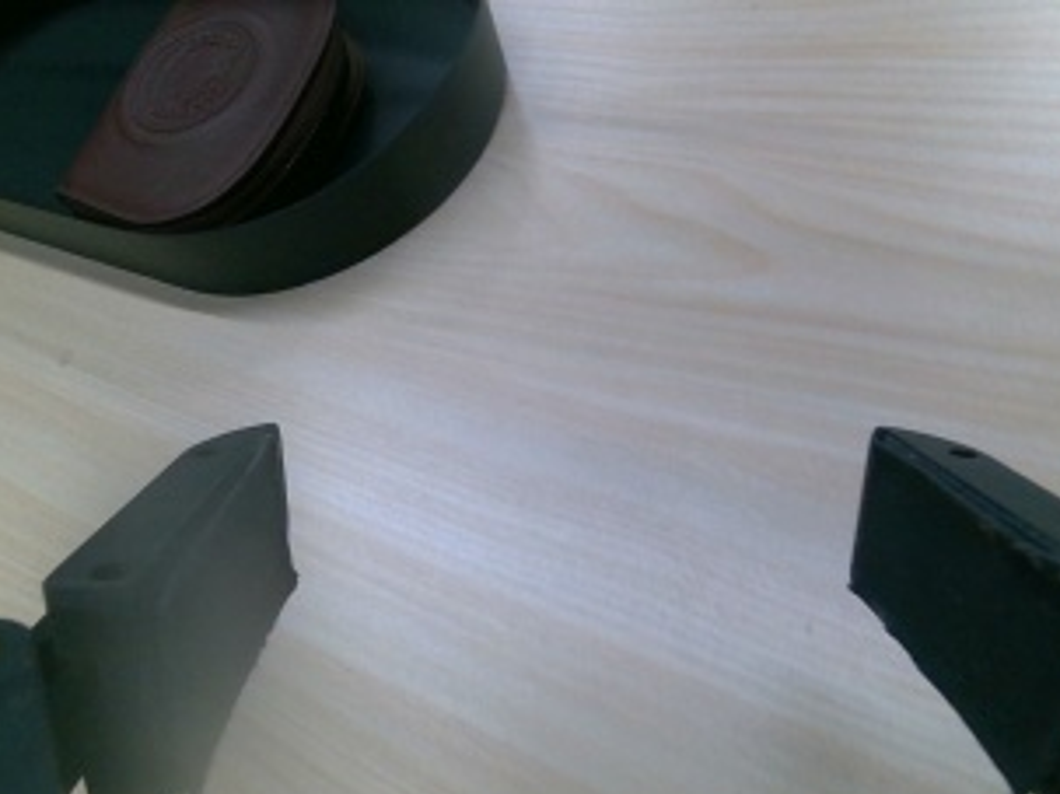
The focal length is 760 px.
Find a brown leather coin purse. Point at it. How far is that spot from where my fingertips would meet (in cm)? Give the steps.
Where the fingertips would meet: pixel (562, 463), depth ≈ 11.2 cm
Brown leather coin purse: pixel (222, 124), depth ≈ 23.6 cm
Ahead = object depth - fingertip depth = 23.6 - 11.2 = 12.4 cm
Right of the fingertips ≈ -9.6 cm
Down from the fingertips ≈ -9.9 cm
Distance = √(ahead² + right² + down²) = √(12.4² + (-9.6)² + (-9.9)²) = 18.5 cm
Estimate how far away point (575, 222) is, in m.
0.219
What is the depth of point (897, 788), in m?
0.136
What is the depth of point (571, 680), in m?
0.160
